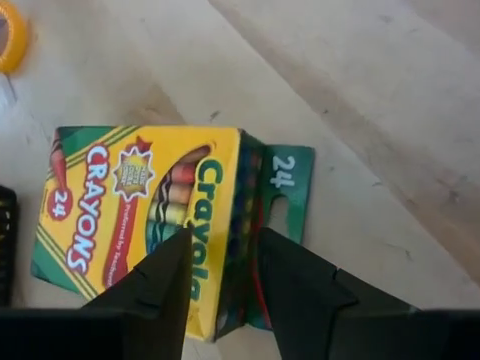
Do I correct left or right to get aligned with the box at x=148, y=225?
Left.
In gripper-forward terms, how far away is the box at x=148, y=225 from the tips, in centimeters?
~1.3 centimeters.
